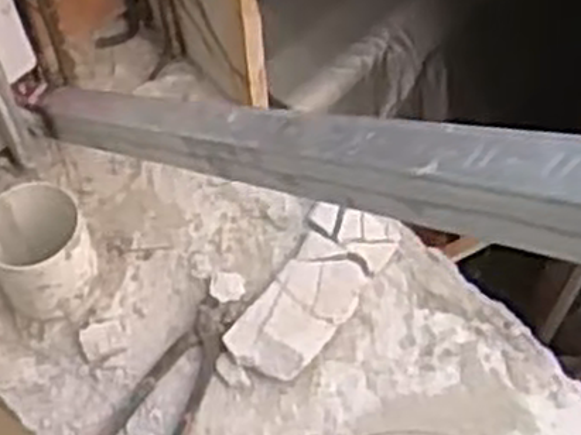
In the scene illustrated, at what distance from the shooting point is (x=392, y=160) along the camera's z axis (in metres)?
0.50

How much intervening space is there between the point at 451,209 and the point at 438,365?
530 mm

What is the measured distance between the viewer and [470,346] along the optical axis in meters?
0.98

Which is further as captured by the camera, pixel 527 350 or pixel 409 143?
pixel 527 350

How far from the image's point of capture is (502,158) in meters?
0.44

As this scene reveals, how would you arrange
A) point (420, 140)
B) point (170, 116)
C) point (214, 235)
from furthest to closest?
point (214, 235), point (170, 116), point (420, 140)

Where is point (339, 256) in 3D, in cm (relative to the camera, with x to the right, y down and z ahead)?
(4.6, 3.6, 101.7)

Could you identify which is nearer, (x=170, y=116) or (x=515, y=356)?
(x=170, y=116)

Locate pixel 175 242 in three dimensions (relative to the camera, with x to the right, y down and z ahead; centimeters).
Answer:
(-11.1, 2.4, 104.3)

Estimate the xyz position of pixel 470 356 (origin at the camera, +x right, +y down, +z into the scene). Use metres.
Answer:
(0.160, 0.124, 0.974)

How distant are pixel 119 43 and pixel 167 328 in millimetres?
347

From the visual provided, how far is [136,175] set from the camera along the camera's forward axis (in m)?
1.08

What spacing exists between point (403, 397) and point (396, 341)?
2.10 inches

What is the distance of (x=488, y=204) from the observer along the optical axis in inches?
17.03

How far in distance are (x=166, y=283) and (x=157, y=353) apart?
73 millimetres

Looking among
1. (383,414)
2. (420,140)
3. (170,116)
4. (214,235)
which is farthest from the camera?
(214,235)

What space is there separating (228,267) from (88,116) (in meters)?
0.22

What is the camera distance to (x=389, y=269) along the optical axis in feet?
3.32

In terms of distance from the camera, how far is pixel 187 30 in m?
1.06

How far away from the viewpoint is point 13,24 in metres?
0.94

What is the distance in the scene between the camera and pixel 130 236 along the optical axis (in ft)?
3.44

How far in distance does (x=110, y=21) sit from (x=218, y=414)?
1.475 ft
